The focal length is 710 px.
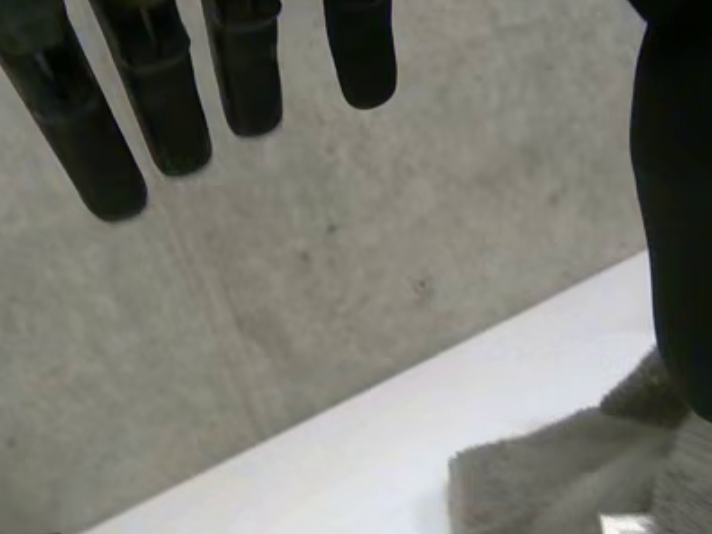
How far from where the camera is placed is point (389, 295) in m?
0.742

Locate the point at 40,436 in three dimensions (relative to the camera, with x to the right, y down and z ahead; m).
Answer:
(-0.273, 0.147, 0.603)

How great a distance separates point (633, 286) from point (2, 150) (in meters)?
0.618

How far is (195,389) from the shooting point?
2.159 feet

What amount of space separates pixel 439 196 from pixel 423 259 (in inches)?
2.77

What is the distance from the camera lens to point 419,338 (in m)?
0.756

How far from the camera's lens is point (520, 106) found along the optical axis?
81.1 cm

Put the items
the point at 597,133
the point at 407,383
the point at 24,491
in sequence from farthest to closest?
the point at 597,133 > the point at 407,383 > the point at 24,491

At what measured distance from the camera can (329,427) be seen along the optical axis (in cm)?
65.1

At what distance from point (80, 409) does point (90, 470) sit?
57 millimetres

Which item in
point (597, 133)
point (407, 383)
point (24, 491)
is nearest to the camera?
point (24, 491)

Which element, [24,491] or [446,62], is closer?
[24,491]

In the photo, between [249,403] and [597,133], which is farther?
[597,133]

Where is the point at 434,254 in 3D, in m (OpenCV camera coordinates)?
(0.084, -0.012, 0.764)

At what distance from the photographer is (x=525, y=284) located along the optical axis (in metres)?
0.813

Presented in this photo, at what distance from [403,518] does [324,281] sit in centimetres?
32.5

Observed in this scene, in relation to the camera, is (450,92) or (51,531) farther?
(450,92)

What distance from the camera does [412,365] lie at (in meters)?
0.752

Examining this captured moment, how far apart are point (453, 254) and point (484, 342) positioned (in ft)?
0.337

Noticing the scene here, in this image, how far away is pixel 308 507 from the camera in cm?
49.1

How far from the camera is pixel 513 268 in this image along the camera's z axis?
0.807 metres

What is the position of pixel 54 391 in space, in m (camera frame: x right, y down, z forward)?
(-0.261, 0.108, 0.609)

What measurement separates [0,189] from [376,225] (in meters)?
0.346
